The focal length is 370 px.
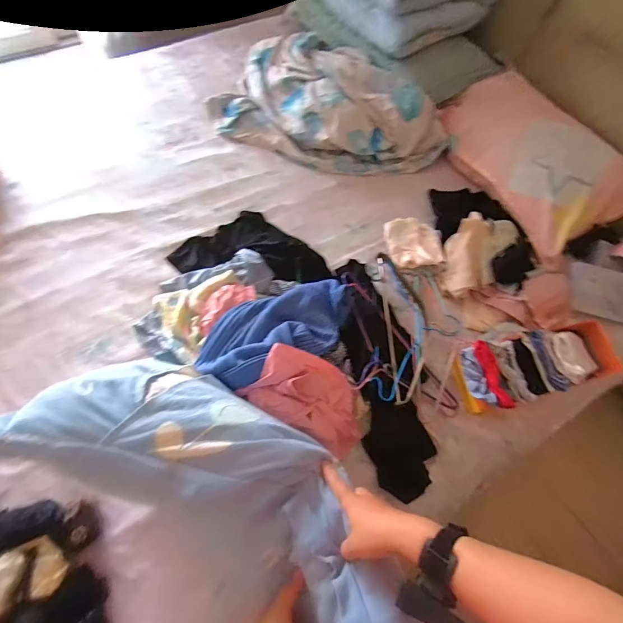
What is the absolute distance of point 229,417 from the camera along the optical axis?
0.56 meters

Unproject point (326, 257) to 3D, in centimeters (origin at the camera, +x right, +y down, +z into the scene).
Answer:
(4.4, -15.1, 105.9)

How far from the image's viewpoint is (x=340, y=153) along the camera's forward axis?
1.22 meters

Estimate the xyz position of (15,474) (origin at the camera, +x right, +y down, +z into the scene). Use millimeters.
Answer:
(-605, 334, 765)

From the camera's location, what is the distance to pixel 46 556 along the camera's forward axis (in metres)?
0.66

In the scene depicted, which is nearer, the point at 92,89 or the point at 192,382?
the point at 192,382

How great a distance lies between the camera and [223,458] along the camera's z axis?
0.51m

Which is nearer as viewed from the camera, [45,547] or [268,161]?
[45,547]

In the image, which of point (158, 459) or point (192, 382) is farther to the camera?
point (192, 382)

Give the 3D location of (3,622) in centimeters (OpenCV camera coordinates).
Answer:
(-49.7, 50.1, 60.3)

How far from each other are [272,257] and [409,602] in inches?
31.30

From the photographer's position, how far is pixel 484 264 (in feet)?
3.29

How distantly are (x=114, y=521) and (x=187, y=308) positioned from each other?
45.7cm

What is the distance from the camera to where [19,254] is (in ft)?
3.32

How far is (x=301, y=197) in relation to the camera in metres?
1.17

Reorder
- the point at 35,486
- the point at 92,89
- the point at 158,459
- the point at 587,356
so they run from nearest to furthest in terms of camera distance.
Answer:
the point at 158,459
the point at 35,486
the point at 587,356
the point at 92,89

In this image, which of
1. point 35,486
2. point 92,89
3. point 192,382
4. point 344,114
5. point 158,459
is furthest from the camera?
point 92,89

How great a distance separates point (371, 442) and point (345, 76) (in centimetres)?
108.3

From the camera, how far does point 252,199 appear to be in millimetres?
1124

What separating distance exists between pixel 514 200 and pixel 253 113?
878 millimetres

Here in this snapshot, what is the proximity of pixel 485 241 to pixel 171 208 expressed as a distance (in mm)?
917

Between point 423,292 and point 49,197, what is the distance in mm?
1113

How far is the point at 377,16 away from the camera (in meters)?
1.17
